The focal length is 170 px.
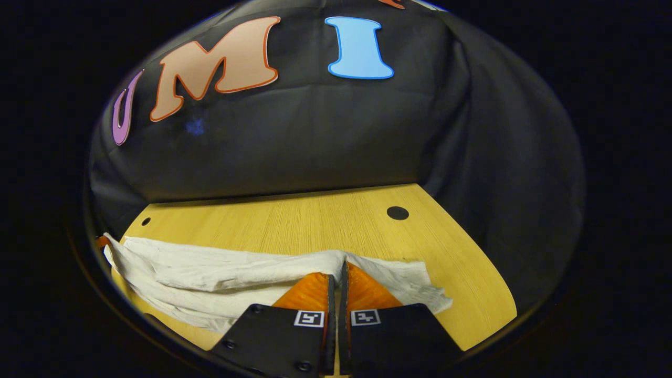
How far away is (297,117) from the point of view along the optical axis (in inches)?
13.04

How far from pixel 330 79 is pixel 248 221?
0.43m

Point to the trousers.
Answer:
(210, 275)

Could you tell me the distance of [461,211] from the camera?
57.2 cm

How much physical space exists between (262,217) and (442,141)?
593mm

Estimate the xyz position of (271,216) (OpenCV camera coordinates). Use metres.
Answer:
(-0.164, 0.063, 0.401)

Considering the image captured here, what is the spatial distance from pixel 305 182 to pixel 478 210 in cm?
65.7

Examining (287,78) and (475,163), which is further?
(475,163)

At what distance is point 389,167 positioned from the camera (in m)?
0.45

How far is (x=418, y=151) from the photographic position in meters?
0.44

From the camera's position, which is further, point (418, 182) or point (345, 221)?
point (418, 182)

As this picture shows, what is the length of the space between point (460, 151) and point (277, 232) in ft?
2.13

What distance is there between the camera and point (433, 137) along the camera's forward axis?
42.0 cm

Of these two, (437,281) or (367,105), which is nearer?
(437,281)

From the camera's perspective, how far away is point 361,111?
347 millimetres

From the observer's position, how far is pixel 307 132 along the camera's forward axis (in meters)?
0.36

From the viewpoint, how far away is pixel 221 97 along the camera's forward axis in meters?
0.25

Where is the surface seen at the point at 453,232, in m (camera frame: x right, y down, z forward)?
(0.275, 0.103, 0.315)
